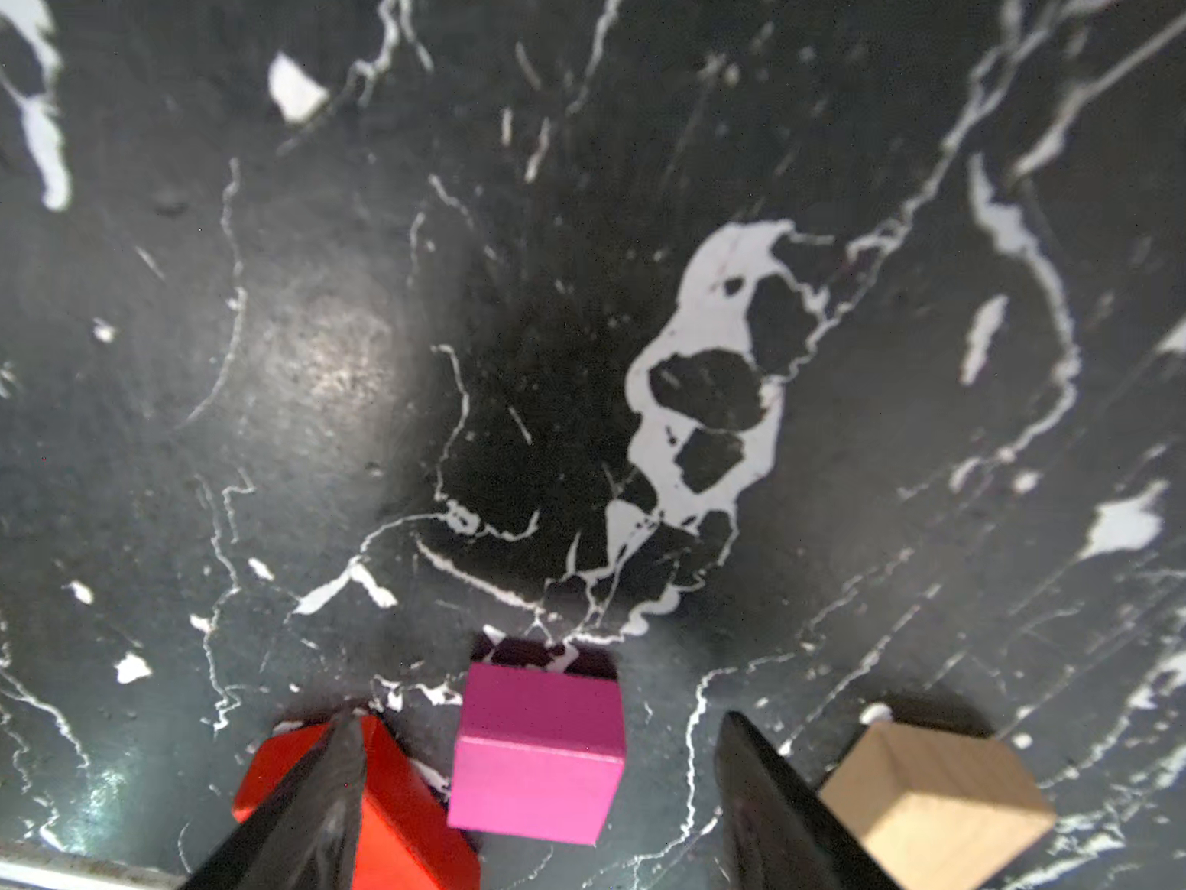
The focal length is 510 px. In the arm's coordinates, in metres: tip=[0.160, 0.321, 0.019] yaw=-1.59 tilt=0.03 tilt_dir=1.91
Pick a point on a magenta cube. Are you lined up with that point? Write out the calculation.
Magenta cube: pixel (539, 751)
Where the gripper would land: (546, 740)
Gap right in the picture: about -0.001 m
Gap up in the picture: about 0.001 m
Picture right, in the arm's axes = (cos(yaw), sin(yaw)) = (cos(-1.59), sin(-1.59)) = (-0.019, -1.000)
Picture up, in the arm's axes = (-sin(yaw), cos(yaw)) = (1.000, -0.019)
Move = gap right * picture right + gap up * picture up = -0.001 * (-0.019, -1.000) + 0.001 * (1.000, -0.019) = (0.001, 0.001) m
New position = tip + move = (0.160, 0.321) + (0.001, 0.001) = (0.161, 0.322) m
Length of the move = sqrt(0.001^2 + 0.001^2) = 0.001 m
Lined up (within 0.02 m)? 0.001 < 0.02, so yes
